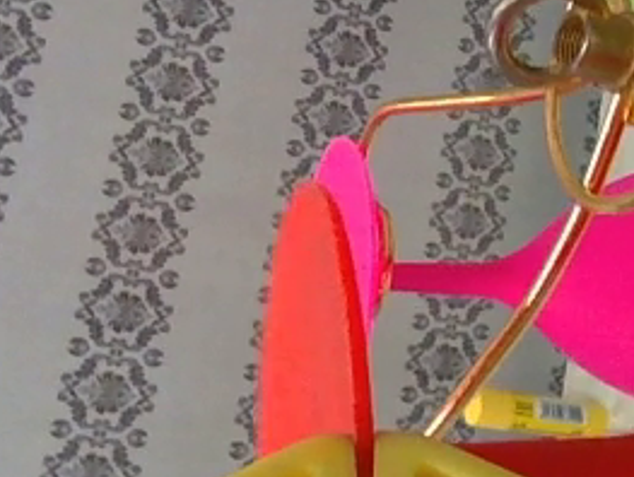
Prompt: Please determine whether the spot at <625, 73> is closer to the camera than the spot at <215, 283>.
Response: Yes.

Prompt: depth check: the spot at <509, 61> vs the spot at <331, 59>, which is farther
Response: spot at <331, 59>

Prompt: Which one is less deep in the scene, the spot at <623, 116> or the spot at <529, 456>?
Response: spot at <529, 456>

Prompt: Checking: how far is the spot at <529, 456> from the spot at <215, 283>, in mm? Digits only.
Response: 633

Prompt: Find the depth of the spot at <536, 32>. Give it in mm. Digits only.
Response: 826

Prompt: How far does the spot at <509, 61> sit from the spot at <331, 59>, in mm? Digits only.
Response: 624

